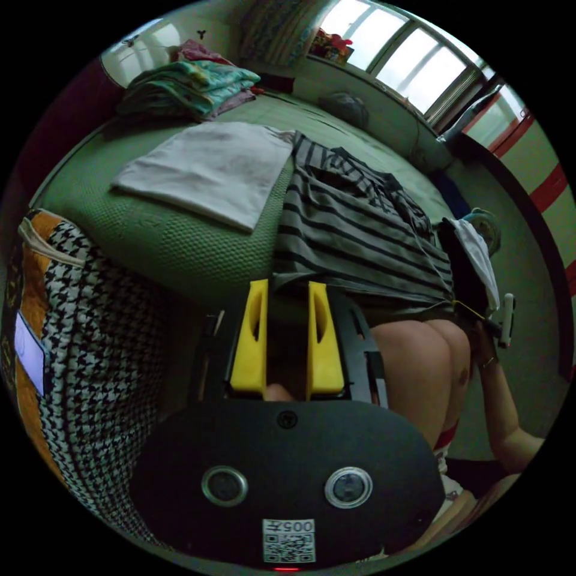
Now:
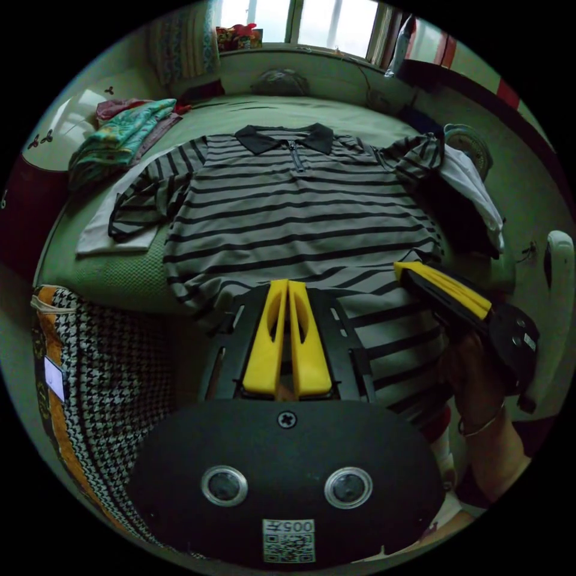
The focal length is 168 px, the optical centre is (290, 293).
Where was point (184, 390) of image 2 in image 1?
[177, 387]
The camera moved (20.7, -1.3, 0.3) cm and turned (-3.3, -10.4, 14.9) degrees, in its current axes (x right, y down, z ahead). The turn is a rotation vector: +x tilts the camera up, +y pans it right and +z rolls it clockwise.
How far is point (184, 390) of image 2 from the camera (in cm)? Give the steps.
Match in image 1: (177, 387)
Lens distortion: too large to triangulate
Depth ≈ 51.3 cm
